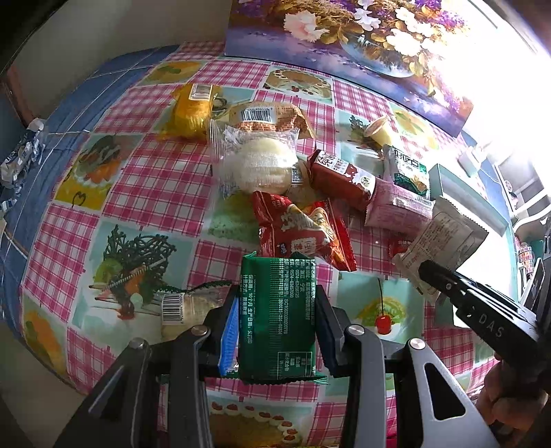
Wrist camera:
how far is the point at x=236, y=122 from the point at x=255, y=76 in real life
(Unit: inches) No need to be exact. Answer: 7 inches.
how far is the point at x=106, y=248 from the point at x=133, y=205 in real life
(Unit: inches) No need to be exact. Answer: 2 inches.
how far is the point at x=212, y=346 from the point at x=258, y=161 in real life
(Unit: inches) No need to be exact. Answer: 6 inches.
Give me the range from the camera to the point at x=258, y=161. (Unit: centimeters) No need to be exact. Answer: 17 centimeters.
